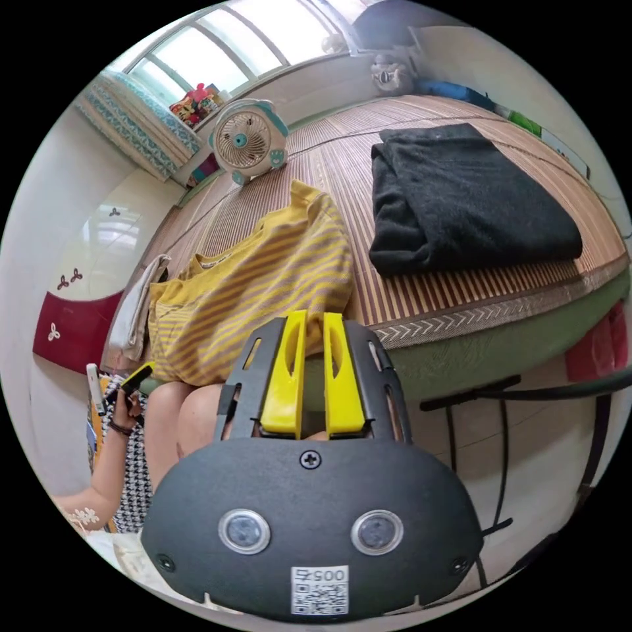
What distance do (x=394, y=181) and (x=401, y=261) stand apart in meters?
0.194

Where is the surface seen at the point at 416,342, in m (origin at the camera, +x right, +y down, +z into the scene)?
(0.113, 0.027, 0.196)

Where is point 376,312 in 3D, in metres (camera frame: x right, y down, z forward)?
(0.074, -0.008, 0.229)

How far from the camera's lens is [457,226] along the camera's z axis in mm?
161

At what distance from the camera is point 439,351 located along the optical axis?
193 mm

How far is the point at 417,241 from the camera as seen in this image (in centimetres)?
20.4

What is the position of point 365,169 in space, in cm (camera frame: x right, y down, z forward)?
(10.8, -34.2, 33.5)

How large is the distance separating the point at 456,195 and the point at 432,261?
0.127 m

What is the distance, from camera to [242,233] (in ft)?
1.469

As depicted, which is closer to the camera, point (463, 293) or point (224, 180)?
point (463, 293)

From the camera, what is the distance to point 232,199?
0.613 meters

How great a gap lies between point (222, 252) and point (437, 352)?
0.544 meters

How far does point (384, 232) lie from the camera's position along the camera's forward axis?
8.87 inches

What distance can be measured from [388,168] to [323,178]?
0.180 meters

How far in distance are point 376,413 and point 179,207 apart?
6.668 ft

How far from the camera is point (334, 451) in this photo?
4.7 centimetres

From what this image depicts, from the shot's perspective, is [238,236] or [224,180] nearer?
[238,236]

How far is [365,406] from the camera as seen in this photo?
66mm

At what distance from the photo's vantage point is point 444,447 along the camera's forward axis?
1.601 feet

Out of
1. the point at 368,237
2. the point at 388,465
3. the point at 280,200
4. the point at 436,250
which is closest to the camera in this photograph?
the point at 388,465

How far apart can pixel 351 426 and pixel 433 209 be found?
249 millimetres

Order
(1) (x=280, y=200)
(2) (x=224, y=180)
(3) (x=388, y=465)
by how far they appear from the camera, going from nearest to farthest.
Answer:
(3) (x=388, y=465), (1) (x=280, y=200), (2) (x=224, y=180)
